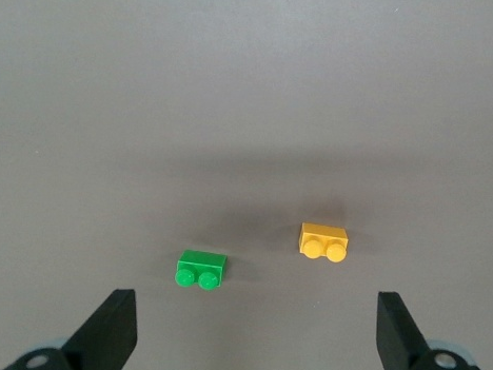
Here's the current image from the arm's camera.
In camera-relative terms, what left/right, up/down and forward/back movement carries the small orange-yellow two-stud plastic block at 319,240 to the position of the green two-stud brick at 202,268? (in cm) Answer: Left 16.0 cm; down 4.0 cm; forward 0.6 cm
Fingers open to 2 cm. Is the small orange-yellow two-stud plastic block at 319,240 narrow enough for them? Return a boolean. Answer: False
Can you tell me if the green two-stud brick at 202,268 is too wide for a gripper that opens to 10 cm? Return a boolean. Answer: False
